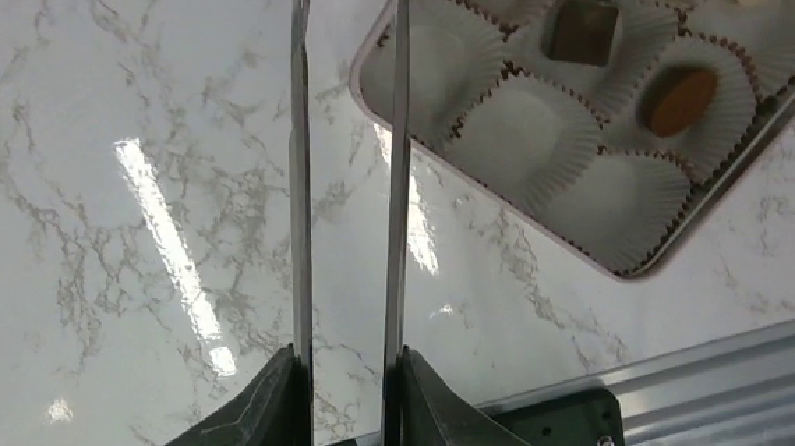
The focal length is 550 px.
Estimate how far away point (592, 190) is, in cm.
30.1
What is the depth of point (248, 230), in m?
0.31
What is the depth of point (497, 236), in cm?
31.8
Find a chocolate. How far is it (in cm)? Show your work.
Location: (585, 24)
Endpoints: (553, 22), (613, 36)
Apparent size = sqrt((613 - 553)**2 + (36 - 22)**2) = 62 px
True size ~ 2.9 cm
Depth = focal length * true size / apparent size = 550 * 2.9 / 62 = 25.7 cm
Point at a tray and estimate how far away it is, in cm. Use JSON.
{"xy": [513, 3], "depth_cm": 25.8}
